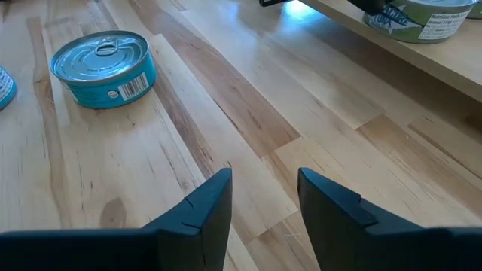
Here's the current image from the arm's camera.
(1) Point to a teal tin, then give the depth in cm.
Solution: 102,64, 21 cm
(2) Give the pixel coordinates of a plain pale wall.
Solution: no plain pale wall in this image
